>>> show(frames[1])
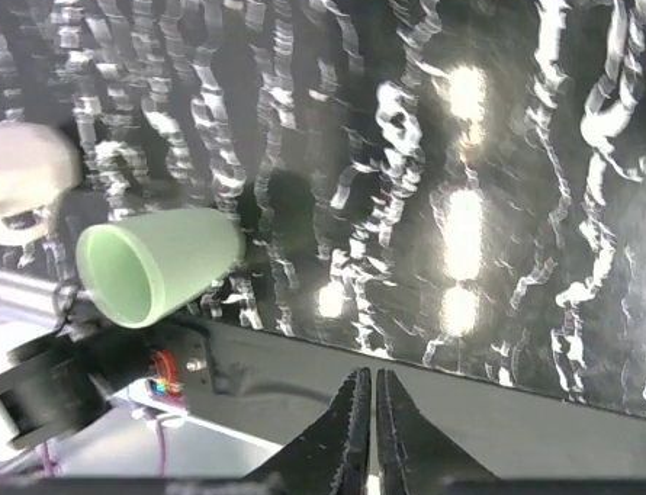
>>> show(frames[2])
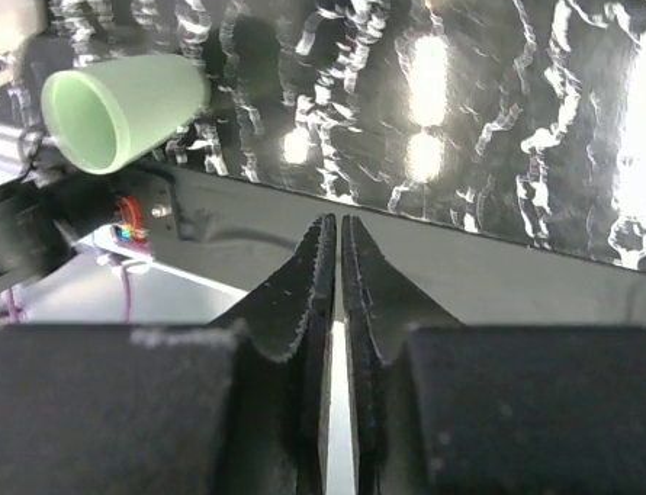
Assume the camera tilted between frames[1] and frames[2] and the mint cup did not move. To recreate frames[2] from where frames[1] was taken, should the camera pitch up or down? down
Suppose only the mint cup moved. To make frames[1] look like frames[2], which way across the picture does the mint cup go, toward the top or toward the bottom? toward the top
